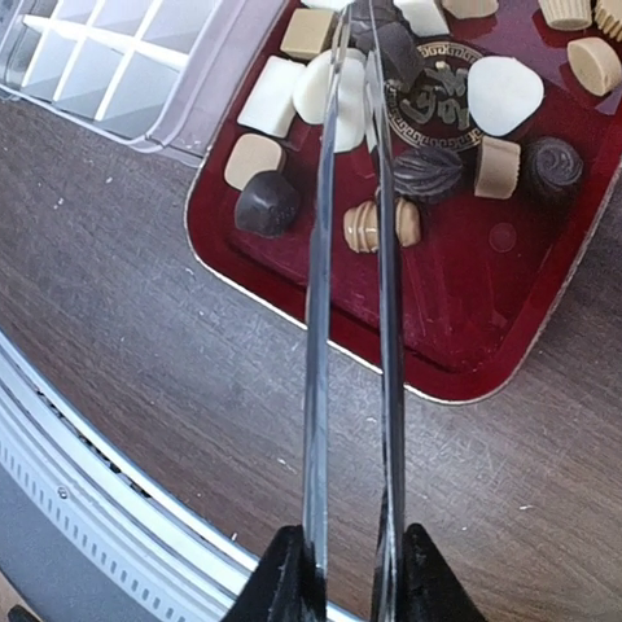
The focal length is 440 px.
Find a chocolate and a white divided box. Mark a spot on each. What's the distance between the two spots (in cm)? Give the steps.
Chocolate: at (267, 206), depth ~ 17.5 cm
White divided box: at (106, 64), depth ~ 19.1 cm
Offset in the image plane ~ 13.5 cm
Depth offset = 19.1 - 17.5 = 1.6 cm
Distance = sqrt(offset in the image plane**2 + depth offset**2) = sqrt(13.5**2 + 1.6**2) = 13.6 cm
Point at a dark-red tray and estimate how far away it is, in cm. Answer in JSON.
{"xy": [489, 271], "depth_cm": 18.1}
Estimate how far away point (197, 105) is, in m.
0.170
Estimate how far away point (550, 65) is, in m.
0.162
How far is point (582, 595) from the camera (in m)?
0.181
